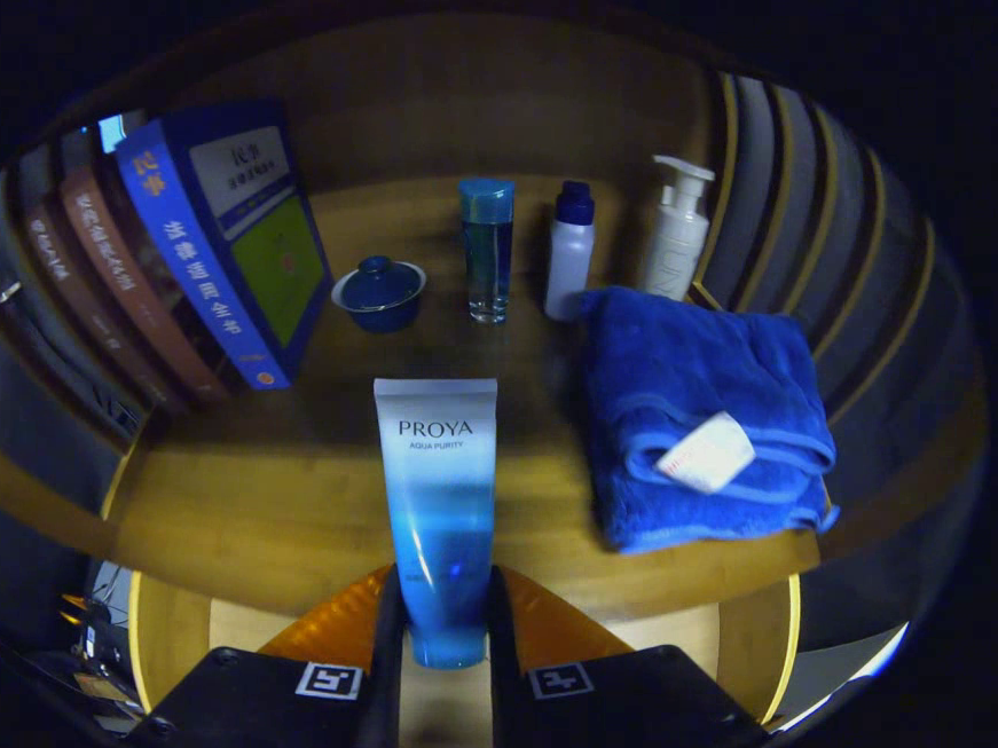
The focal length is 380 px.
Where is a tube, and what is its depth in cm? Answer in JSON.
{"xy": [444, 491], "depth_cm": 10.5}
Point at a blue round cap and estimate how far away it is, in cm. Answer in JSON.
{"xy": [484, 190], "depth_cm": 19.4}
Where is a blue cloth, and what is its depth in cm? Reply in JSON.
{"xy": [688, 362], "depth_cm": 17.2}
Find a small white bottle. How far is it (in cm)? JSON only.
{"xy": [571, 253], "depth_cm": 23.7}
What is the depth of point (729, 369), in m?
0.174
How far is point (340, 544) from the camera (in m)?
0.208
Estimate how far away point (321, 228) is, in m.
0.275
